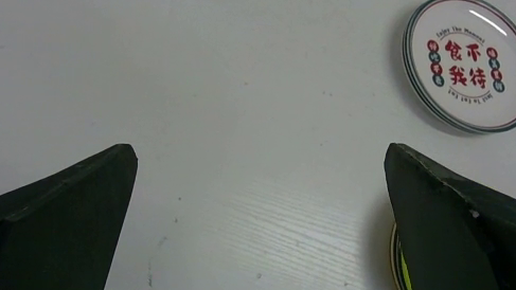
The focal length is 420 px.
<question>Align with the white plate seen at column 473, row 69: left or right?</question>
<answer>My answer: right.</answer>
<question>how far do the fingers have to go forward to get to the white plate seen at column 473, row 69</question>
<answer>That'd be 0.257 meters.</answer>
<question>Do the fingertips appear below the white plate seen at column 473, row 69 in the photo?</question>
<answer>Yes.</answer>
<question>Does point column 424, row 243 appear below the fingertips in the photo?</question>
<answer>Yes.</answer>
